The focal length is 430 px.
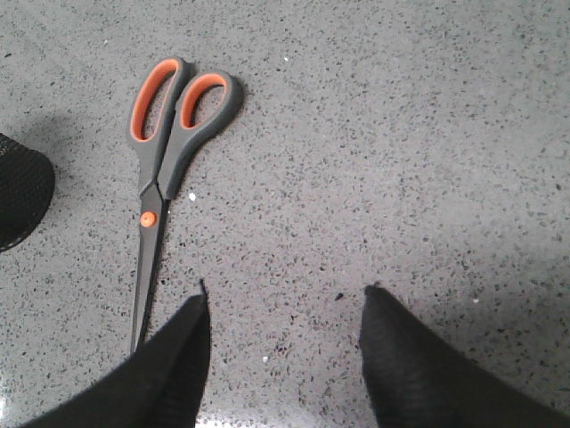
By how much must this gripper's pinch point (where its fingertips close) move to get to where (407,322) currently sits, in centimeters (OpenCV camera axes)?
(2.5, -0.7, -2.4)

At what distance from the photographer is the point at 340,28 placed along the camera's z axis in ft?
0.955

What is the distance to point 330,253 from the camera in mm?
235

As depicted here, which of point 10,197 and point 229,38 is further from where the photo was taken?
point 229,38

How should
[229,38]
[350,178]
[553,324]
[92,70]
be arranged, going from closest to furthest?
[553,324] → [350,178] → [229,38] → [92,70]

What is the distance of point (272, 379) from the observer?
0.220 meters

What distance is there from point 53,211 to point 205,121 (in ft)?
0.415

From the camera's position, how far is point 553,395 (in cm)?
18.4

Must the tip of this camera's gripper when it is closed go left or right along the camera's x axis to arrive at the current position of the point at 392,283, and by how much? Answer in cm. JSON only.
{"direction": "right", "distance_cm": 5.2}

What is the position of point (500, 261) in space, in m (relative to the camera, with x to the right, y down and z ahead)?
(0.101, 0.027, 0.209)

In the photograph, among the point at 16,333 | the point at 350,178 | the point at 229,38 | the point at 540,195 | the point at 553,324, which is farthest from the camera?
the point at 229,38

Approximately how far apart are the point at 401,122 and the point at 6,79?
337 mm

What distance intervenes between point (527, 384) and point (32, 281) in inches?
11.39

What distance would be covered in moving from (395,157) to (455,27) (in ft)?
0.303

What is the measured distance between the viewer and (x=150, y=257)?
0.262 meters

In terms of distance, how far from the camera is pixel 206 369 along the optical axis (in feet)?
0.347

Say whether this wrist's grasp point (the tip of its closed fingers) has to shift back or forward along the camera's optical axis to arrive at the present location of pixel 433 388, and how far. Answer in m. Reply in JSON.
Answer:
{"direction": "back", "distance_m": 0.048}

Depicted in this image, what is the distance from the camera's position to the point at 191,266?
0.258 metres

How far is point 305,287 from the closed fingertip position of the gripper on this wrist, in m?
0.116

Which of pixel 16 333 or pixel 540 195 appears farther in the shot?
pixel 16 333

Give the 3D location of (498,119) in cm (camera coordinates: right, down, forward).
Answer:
(11.3, -4.6, 23.6)

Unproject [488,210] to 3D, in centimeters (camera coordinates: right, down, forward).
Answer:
(10.0, 0.3, 22.0)

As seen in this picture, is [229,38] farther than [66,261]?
Yes

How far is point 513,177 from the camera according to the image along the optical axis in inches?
8.74

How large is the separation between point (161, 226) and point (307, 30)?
0.164 metres

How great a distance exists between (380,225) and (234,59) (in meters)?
0.162

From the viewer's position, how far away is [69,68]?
1.176 ft
